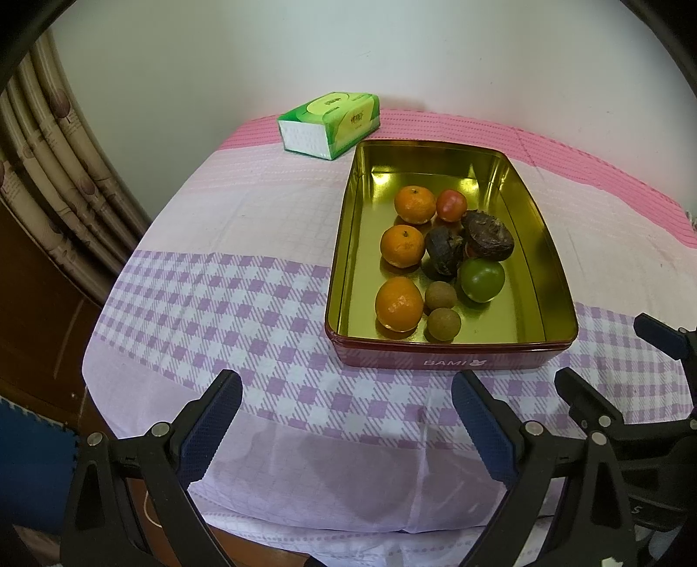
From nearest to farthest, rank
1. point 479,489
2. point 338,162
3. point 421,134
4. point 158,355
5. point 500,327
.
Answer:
point 479,489 < point 500,327 < point 158,355 < point 338,162 < point 421,134

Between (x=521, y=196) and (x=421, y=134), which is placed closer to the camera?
(x=521, y=196)

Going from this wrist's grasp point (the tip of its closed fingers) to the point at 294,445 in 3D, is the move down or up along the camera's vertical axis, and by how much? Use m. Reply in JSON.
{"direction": "down", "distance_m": 0.068}

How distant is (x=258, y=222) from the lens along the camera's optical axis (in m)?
0.280

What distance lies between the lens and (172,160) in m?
0.609

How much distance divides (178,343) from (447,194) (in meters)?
0.292

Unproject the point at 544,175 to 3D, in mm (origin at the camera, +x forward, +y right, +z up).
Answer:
(288, 293, 179)

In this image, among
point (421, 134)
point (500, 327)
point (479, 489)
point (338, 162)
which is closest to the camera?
point (479, 489)

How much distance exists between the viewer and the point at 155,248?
0.948 feet

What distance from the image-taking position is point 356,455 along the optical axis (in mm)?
155

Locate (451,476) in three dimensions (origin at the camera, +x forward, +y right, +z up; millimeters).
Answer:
(138, 69, -119)

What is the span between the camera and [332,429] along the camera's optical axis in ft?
0.546

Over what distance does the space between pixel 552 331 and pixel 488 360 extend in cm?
7.1

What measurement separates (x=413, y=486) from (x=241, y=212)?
1.052 ft

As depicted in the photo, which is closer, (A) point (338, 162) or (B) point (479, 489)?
(B) point (479, 489)

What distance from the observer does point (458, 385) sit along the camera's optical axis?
101 millimetres

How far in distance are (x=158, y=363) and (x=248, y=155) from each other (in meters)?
0.342

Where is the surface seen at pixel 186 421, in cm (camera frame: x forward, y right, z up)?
(6.9, -5.2, -4.1)

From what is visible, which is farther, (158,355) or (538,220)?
(158,355)

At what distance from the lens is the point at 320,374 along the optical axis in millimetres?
189

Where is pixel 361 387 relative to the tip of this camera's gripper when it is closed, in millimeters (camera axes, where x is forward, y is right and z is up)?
(51, 11, -29)

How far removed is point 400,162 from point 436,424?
0.272 meters

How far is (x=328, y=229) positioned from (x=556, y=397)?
257 mm

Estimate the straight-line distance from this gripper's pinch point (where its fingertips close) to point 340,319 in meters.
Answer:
0.074

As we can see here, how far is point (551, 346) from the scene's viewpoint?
0.130m

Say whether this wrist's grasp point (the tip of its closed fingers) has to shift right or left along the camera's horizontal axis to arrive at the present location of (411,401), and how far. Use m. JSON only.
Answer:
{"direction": "right", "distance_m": 0.045}

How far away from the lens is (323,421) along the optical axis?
170 millimetres
